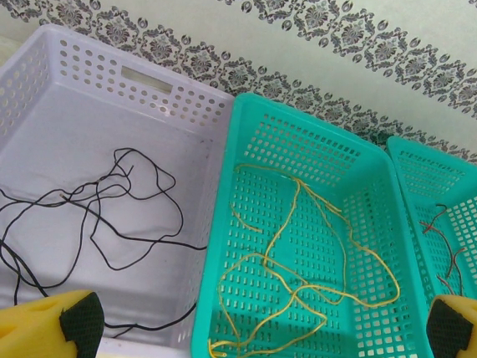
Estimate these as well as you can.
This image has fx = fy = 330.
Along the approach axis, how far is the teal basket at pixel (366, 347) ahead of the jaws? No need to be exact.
About 0.21 m

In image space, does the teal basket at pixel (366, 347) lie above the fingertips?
No

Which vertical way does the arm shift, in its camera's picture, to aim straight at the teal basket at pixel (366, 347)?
Down

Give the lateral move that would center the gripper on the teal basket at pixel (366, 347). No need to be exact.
0.13 m to the right

